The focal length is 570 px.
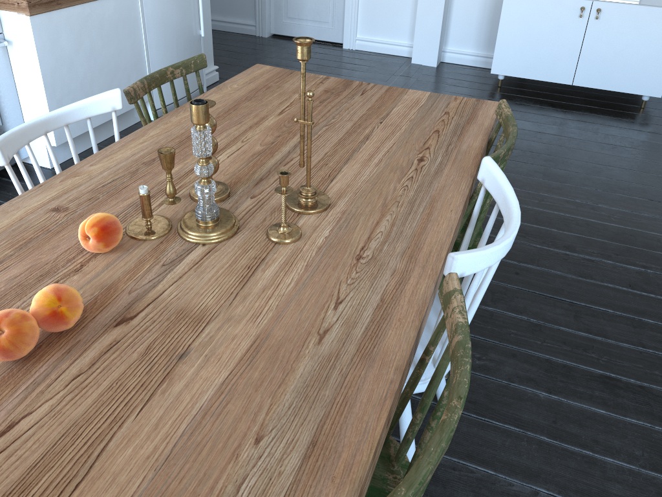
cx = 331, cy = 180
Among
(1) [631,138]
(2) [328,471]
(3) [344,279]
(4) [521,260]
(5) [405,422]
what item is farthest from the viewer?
(1) [631,138]

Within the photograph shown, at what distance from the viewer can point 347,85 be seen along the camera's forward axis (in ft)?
7.34

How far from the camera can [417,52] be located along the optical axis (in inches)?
195

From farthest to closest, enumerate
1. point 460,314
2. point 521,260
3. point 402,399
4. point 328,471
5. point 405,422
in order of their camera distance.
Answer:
point 521,260, point 405,422, point 402,399, point 460,314, point 328,471

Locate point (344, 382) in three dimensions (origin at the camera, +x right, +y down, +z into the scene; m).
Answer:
(0.02, 0.33, 0.92)

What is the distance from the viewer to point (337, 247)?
49.5 inches

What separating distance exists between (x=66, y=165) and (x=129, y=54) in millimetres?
746

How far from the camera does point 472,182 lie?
5.12 feet

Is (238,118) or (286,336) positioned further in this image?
(238,118)

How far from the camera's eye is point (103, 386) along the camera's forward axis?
899 millimetres

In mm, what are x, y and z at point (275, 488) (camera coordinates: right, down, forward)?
(-74, 409, 757)

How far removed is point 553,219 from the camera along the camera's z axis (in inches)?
109

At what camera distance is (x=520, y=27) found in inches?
166

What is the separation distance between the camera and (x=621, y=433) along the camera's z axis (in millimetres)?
1700

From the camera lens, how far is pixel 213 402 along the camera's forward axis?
2.88 ft

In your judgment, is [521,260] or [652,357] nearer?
[652,357]

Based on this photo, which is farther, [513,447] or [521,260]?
[521,260]

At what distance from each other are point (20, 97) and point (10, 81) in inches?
3.6

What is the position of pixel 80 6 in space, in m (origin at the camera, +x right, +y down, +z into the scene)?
(-1.28, -0.89, 2.91)

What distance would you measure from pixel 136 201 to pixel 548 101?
3.63m

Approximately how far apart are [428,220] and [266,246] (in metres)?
0.39

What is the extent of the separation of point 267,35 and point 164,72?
3.75m

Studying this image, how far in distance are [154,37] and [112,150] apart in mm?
2068
